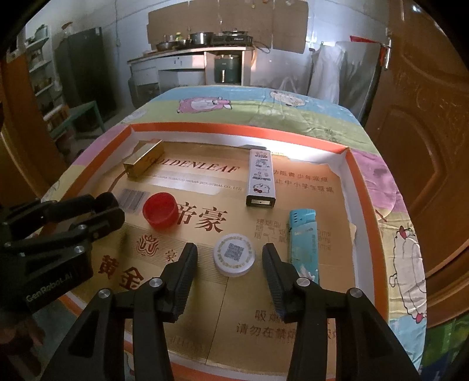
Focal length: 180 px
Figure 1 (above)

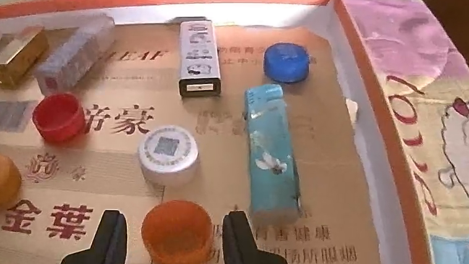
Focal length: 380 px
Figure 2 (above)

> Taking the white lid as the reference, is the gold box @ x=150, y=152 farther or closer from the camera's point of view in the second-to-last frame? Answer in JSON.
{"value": "farther"}
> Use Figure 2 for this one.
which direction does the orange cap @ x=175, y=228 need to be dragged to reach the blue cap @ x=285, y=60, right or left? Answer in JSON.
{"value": "right"}
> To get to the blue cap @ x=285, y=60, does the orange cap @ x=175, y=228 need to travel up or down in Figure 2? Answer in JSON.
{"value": "up"}
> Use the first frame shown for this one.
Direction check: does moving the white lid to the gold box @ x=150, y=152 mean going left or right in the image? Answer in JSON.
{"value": "left"}
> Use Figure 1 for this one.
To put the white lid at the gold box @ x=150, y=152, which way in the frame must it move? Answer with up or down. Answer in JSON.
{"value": "up"}
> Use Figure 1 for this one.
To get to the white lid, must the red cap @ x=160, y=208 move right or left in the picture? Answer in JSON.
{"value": "right"}
